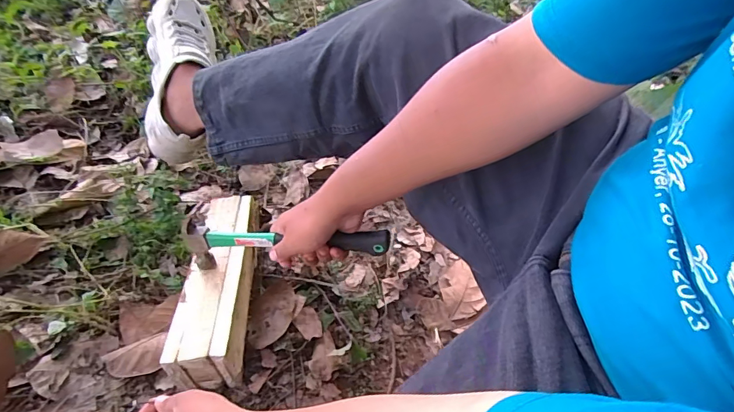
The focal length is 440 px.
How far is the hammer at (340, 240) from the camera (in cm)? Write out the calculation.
Edges: (181, 223), (387, 252)
True size parallel to the image plane ~ 25.2 cm
Apparent size = sqrt((387 - 181)**2 + (252 - 223)**2) = 208 px
Depth = focal length * true size / apparent size = 440 * 25.2 / 208 = 53.3 cm
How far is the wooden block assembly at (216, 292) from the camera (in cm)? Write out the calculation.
Edges: (224, 197), (201, 388)
True size parallel to the image plane ~ 27.0 cm
Apparent size = sqrt((224 - 201)**2 + (388 - 197)**2) = 192 px
Depth = focal length * true size / apparent size = 440 * 27.0 / 192 = 61.9 cm
